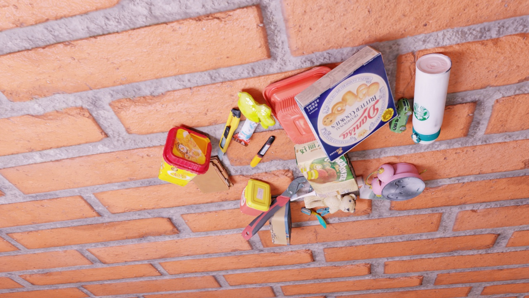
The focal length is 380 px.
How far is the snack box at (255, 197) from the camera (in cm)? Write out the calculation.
Edge pixels: (255, 179), (255, 215)
True size across the line of sight ≈ 10.7 cm
Size in pixels = 215 − 179 = 36 px
Depth = focal length × true size / size in pixels = 380 × 10.7 / 36 = 112.9 cm
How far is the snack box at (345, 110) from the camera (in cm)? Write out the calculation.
Edge pixels: (309, 127), (386, 73)
True size across the line of sight ≈ 19.3 cm
Size in pixels = √((386 − 309)² + (127 − 73)²) = 94 px
Depth = focal length × true size / size in pixels = 380 × 19.3 / 94 = 78.0 cm
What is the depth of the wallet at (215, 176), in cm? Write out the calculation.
Edge pixels: (210, 157), (232, 186)
True size across the line of sight ≈ 10.2 cm
Size in pixels = √((232 − 210)² + (186 − 157)²) = 36 px
Depth = focal length × true size / size in pixels = 380 × 10.2 / 36 = 107.7 cm
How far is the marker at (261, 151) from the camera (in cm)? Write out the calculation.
Edge pixels: (274, 136), (251, 166)
True size across the line of sight ≈ 10.2 cm
Size in pixels = √((274 − 251)² + (166 − 136)²) = 38 px
Depth = focal length × true size / size in pixels = 380 × 10.2 / 38 = 102.0 cm
